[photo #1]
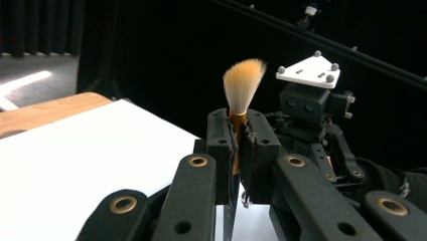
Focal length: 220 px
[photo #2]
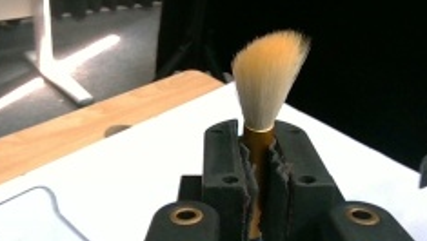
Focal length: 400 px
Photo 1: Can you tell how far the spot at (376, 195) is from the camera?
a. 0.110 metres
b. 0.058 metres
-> b.
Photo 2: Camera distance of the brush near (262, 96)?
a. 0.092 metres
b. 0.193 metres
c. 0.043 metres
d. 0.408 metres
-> a.
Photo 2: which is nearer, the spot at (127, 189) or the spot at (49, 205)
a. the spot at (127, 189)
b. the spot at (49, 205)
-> b.
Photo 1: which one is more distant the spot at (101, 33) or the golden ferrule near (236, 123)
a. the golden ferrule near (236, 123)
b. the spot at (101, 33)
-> b.
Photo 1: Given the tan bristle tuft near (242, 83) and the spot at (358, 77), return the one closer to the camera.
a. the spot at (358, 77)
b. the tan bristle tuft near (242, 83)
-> b.
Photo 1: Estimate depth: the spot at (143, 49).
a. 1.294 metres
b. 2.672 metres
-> a.
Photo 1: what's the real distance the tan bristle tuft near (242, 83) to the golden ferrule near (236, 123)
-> 0.019 metres
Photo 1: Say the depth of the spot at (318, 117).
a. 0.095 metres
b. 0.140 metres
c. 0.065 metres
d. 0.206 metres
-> d.
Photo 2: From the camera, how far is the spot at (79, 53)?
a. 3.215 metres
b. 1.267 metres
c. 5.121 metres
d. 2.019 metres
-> d.
